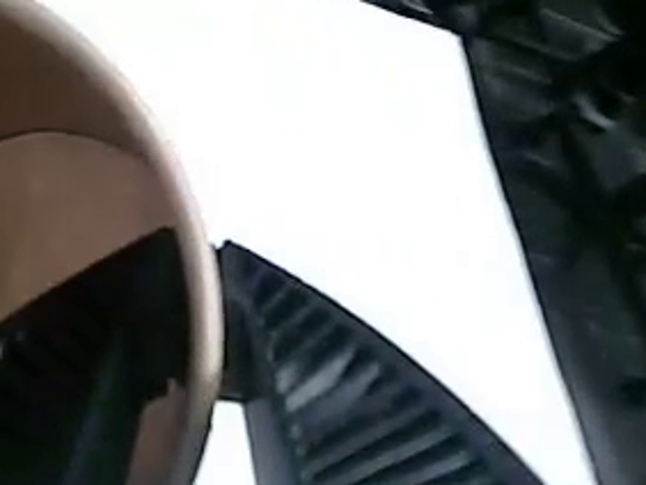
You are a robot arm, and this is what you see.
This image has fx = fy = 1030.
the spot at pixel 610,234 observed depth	194 centimeters
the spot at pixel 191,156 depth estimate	46 centimeters
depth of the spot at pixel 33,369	11 centimeters
